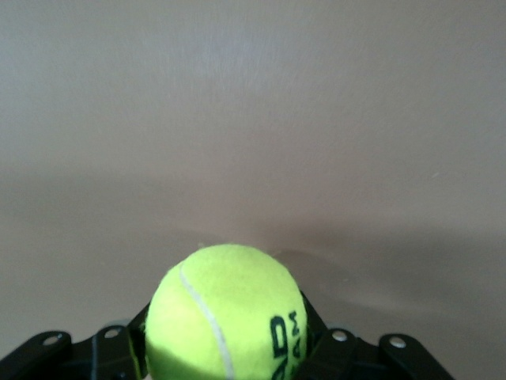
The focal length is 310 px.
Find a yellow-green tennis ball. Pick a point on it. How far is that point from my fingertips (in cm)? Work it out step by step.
Where the fingertips would meet: pixel (234, 302), depth ≈ 16.4 cm
Yellow-green tennis ball: pixel (227, 318), depth ≈ 9.5 cm
Forward = object depth − fingertip depth = 9.5 − 16.4 = -6.9 cm
Right of the fingertips ≈ 0.2 cm
Down from the fingertips ≈ -2.0 cm
Total distance = √(forward² + right² + down²) = √((-6.9)² + 0.2² + (-2.0)²) = 7.2 cm
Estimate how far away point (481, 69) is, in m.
0.14
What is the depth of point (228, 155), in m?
0.17
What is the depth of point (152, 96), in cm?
17.2
